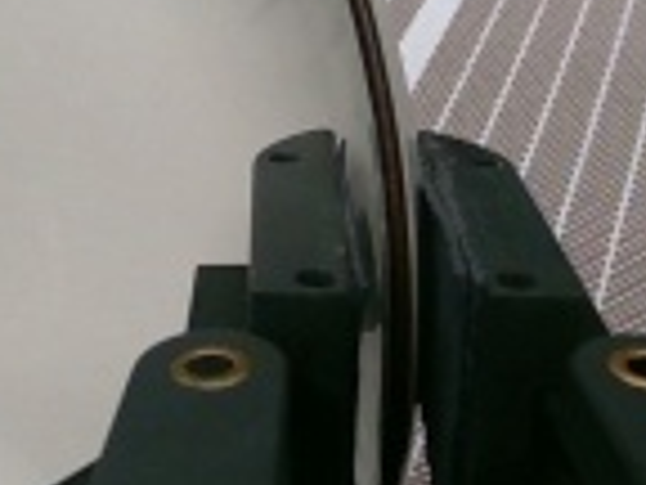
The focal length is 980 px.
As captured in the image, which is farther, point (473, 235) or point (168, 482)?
point (473, 235)

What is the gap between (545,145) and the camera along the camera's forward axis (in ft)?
0.822

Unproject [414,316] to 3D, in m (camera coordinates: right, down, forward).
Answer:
(0.008, 0.006, 0.087)

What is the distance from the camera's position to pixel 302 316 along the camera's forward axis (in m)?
0.075

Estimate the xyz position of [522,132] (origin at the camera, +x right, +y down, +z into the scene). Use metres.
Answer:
(0.052, -0.029, 0.255)

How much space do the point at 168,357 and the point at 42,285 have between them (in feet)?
0.291

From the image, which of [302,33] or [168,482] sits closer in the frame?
[168,482]

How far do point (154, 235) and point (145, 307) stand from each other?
10 millimetres

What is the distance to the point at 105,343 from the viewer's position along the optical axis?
0.145m

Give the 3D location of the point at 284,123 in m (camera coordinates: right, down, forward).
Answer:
(-0.005, -0.015, 0.121)

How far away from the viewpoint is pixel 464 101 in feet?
0.874

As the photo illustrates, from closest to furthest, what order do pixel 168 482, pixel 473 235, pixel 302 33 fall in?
pixel 168 482 → pixel 473 235 → pixel 302 33

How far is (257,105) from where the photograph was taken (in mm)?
124

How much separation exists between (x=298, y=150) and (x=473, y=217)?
0.84 inches

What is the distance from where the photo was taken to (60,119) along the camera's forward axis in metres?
0.151

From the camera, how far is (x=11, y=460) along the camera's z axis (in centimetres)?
15.4

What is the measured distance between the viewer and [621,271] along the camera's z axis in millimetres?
218

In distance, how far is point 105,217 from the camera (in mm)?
145

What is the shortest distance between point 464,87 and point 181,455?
221 mm

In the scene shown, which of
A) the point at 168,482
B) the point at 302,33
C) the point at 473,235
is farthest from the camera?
the point at 302,33
